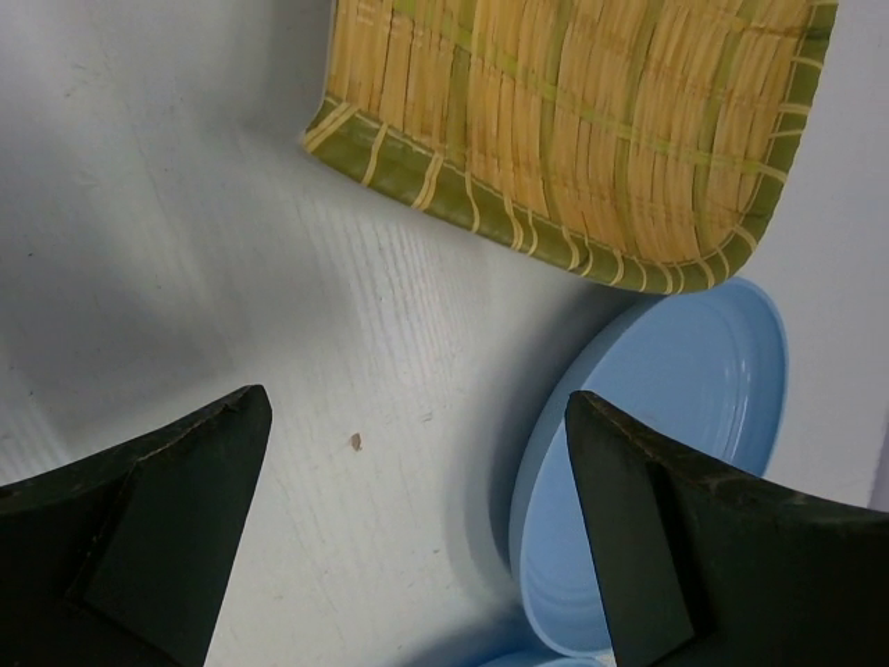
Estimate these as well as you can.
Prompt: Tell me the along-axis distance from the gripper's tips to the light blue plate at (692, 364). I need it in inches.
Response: 3.6

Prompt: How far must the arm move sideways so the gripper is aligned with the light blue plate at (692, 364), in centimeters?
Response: right 14.2

